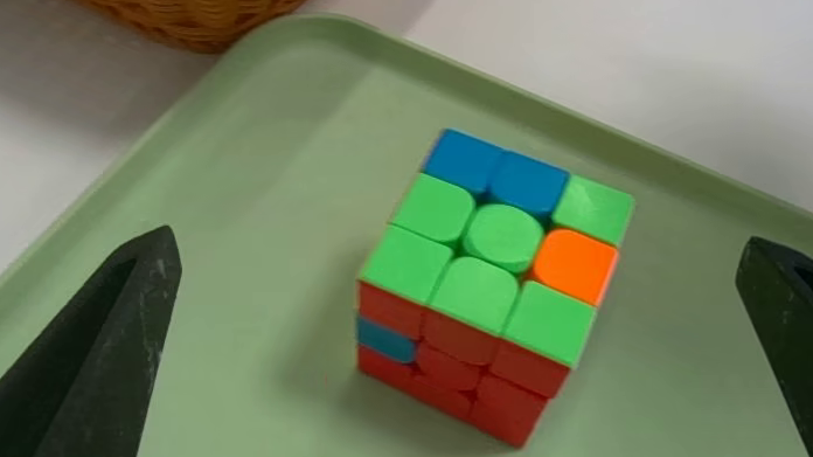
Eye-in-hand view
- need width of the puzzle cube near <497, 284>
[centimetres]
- Roughly 5.5 cm.
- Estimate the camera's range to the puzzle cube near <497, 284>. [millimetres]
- Roughly 181 mm.
